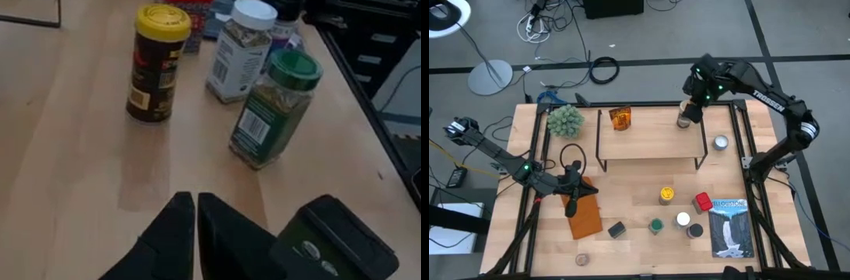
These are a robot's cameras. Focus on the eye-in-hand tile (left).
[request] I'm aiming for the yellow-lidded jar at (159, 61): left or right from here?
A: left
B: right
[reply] A
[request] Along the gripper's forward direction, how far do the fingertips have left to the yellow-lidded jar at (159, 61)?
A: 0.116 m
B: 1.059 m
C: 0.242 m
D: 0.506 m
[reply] C
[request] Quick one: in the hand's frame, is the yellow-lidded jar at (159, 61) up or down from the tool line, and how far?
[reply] Up by 0.013 m.
